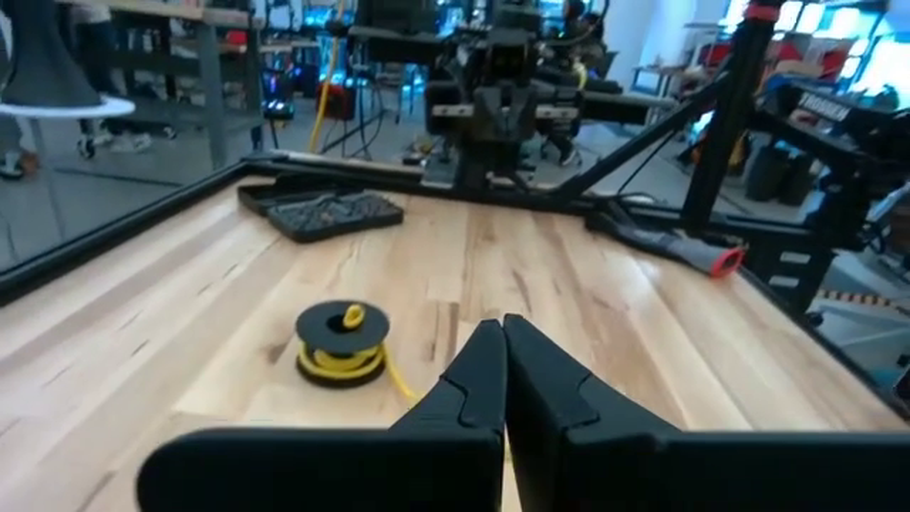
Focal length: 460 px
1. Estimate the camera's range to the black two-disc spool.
around 34.0 cm
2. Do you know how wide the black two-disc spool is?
around 5.4 cm
